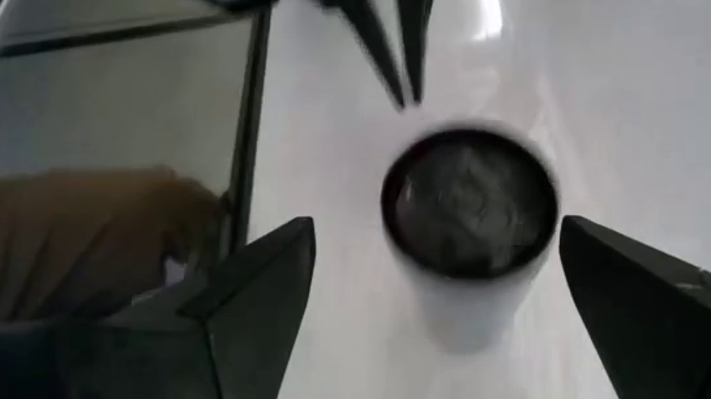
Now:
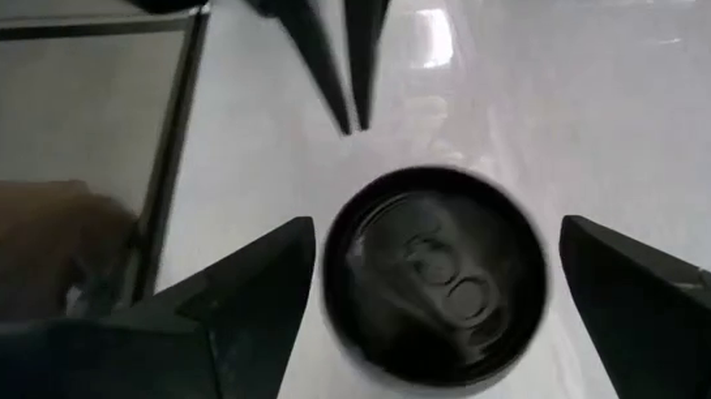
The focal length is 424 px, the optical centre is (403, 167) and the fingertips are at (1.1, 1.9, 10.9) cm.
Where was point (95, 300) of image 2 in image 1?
[201, 257]
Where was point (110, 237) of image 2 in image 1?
[197, 212]
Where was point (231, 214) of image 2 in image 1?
[305, 179]
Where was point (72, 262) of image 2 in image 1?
[166, 236]
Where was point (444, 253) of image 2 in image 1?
[477, 191]
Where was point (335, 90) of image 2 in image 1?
[392, 74]
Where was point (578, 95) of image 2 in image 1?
[625, 55]
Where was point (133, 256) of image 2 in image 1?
[227, 219]
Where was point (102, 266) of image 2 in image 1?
[200, 230]
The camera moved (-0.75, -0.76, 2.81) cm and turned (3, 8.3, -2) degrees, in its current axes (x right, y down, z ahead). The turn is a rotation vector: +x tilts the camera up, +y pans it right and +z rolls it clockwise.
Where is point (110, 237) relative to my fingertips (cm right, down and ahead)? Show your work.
In image 1: (197, 212)
Lens distortion: too large to triangulate
Depth ≈ 25.1 cm
Right of the camera ≈ -17.6 cm
Down from the camera ≈ 4.2 cm
From the fingertips = (right, down, depth) - fingertips = (-17.6, 4.2, 25.1) - (1.1, 1.9, 10.9) = (-18.7, 2.3, 14.2) cm
Between the fingers? no
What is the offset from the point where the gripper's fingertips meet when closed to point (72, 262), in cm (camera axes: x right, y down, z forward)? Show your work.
In image 1: (166, 236)
Lens distortion: too large to triangulate
Depth ≈ 24.0 cm
Right of the camera ≈ -19.0 cm
Down from the camera ≈ 5.5 cm
From the fingertips = (right, down, depth) - fingertips = (-19.0, 5.5, 24.0) - (1.1, 1.9, 10.9) = (-20.1, 3.6, 13.1) cm
Between the fingers? no
